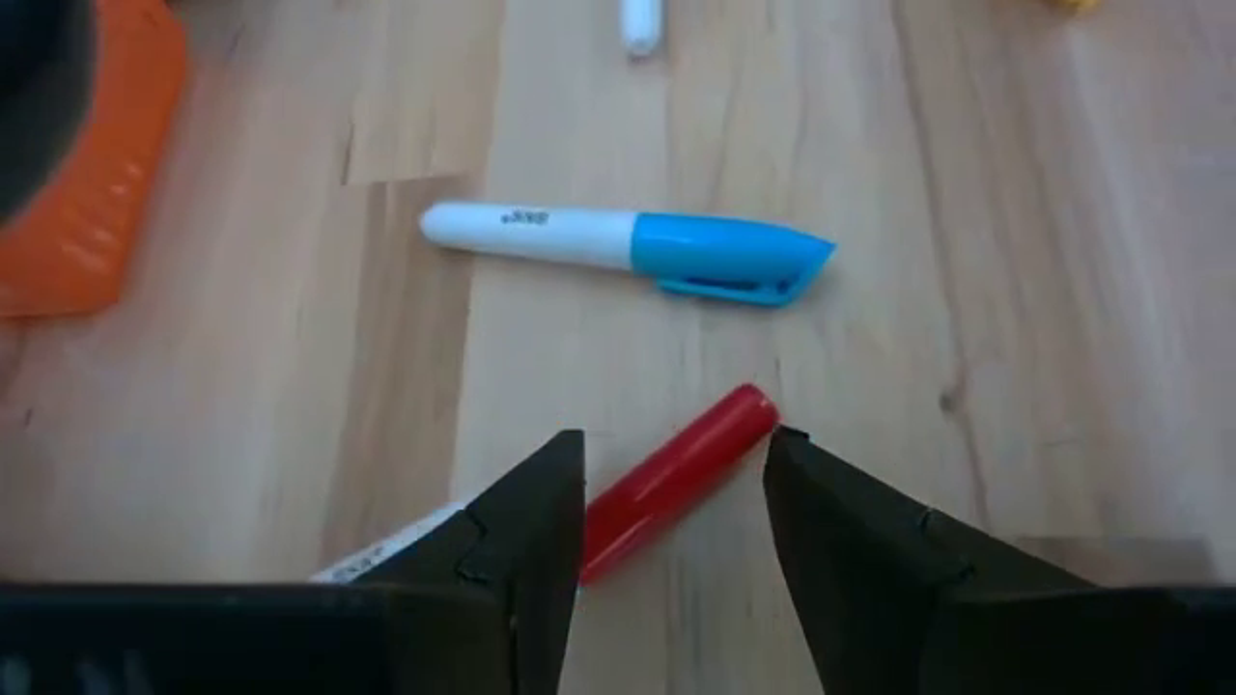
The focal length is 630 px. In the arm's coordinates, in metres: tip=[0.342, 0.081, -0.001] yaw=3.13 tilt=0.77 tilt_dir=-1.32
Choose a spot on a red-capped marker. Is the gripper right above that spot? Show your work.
Red-capped marker: at (676, 472)
Going straight down, the gripper lands at: (684, 468)
Offset right in the picture ~ -0.001 m
Offset up in the picture ~ -0.001 m
Picture right, in the arm's axes = (cos(yaw), sin(yaw)) = (cos(3.13), sin(3.13)) = (-1.000, 0.012)
Picture up, in the arm's axes = (-sin(yaw), cos(yaw)) = (-0.012, -1.000)
Move = offset right * picture right + offset up * picture up = -0.001 * (-1.000, 0.012) + (-0.001) * (-0.012, -1.000) = (0.001, 0.001) m
Goal = tip + move = (0.342, 0.081) + (0.001, 0.001) = (0.343, 0.082) m
Distance to move = sqrt(0.001**2 + 0.001**2) = 0.001 m
Lined up (within 0.02 m)? 0.001 < 0.02, so yes
